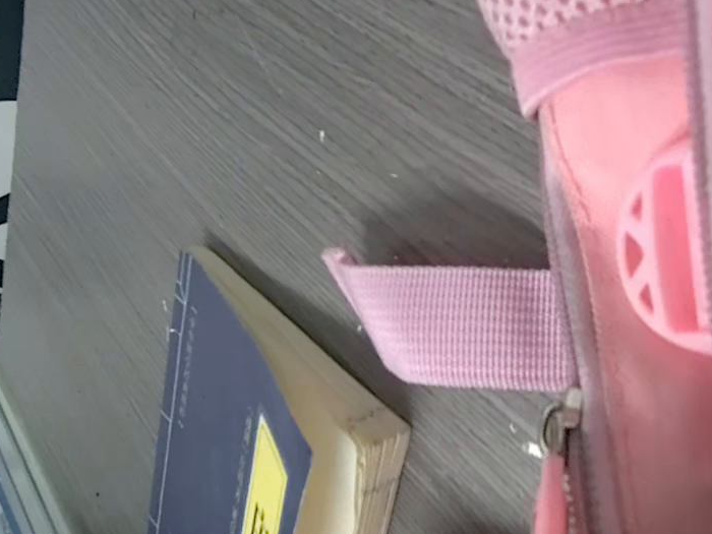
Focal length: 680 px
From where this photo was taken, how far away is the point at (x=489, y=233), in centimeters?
17.1
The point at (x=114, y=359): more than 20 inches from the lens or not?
nope
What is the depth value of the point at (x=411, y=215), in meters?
0.195
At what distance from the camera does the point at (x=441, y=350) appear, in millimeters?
160
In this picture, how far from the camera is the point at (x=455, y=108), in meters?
0.177
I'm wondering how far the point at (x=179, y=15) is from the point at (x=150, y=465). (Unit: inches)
7.4
